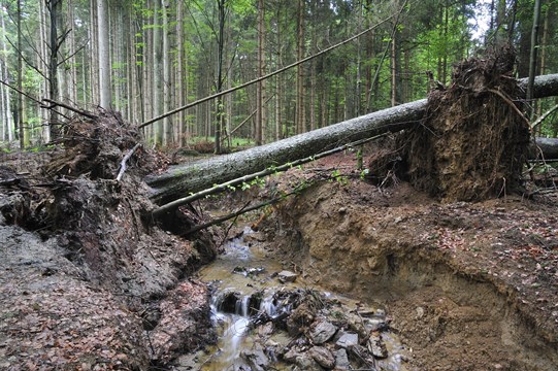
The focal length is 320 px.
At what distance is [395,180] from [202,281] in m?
4.92

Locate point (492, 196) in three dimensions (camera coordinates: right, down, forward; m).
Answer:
(4.14, 0.21, 6.15)

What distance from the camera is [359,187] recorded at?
7.72 metres

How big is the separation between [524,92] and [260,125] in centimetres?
962

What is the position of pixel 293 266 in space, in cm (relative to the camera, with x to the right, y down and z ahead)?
(36, 195, 779)

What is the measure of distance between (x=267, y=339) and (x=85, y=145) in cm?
532

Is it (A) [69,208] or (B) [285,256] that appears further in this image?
(B) [285,256]

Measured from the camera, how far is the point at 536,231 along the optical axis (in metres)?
4.91

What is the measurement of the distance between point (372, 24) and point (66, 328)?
12.2 meters

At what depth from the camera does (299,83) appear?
1575 centimetres

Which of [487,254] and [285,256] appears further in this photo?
[285,256]

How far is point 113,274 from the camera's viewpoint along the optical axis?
204 inches

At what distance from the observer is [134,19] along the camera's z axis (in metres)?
23.5

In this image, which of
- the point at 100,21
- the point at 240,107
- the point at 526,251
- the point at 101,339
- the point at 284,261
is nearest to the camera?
the point at 101,339

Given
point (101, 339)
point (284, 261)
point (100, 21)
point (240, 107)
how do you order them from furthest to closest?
point (240, 107), point (100, 21), point (284, 261), point (101, 339)

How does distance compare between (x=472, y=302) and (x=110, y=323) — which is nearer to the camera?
(x=110, y=323)

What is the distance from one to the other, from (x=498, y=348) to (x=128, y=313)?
15.6 ft

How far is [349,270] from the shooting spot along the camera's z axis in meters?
6.51

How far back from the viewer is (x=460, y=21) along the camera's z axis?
16398 mm

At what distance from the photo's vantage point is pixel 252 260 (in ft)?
27.3

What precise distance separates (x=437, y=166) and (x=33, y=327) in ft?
23.6

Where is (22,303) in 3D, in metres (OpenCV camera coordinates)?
(-2.82, 1.30, 3.66)

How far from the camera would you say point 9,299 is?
370 cm
